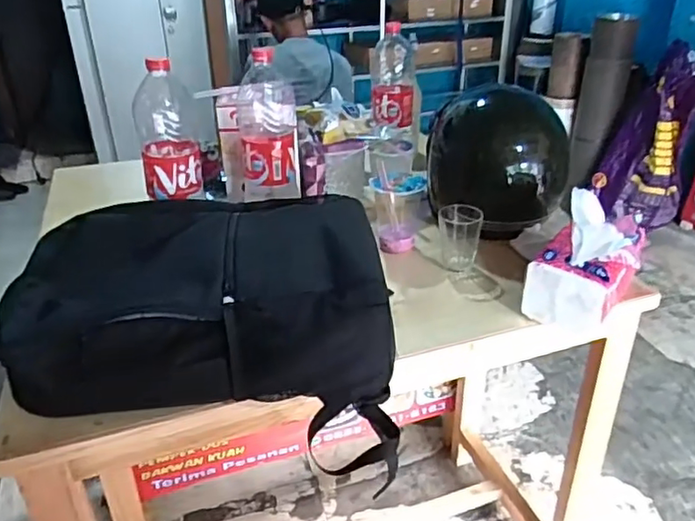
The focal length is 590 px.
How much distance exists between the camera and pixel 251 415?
71.8 centimetres

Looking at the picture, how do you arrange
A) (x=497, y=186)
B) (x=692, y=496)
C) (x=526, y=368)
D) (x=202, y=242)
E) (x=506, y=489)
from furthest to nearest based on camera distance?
(x=526, y=368) > (x=692, y=496) > (x=506, y=489) > (x=497, y=186) > (x=202, y=242)

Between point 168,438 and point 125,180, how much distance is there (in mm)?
764

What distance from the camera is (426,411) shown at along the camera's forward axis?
1.510 meters

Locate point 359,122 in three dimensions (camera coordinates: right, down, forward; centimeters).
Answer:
(2.2, -25.9, 111.2)

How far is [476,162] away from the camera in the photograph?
39.87 inches

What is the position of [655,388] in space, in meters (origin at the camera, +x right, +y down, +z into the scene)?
(0.943, 0.394, 1.783)

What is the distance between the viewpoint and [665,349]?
208.9cm

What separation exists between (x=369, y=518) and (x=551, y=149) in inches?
37.73

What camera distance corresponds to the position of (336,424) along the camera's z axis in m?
1.449

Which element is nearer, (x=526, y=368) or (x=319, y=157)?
(x=319, y=157)

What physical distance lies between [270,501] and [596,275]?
1.069 metres

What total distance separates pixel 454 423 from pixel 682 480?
0.612m

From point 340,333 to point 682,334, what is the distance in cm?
186.6

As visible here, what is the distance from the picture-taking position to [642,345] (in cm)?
205.7

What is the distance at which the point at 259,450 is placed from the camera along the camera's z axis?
4.573 feet

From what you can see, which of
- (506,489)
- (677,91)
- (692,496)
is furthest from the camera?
(677,91)

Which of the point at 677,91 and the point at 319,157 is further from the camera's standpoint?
the point at 677,91

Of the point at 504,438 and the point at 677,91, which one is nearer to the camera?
the point at 504,438

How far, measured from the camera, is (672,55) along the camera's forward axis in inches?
97.49

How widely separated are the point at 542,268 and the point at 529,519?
740 mm

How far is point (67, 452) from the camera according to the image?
645mm

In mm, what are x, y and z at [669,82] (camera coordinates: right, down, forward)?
(1330, -737, 2398)
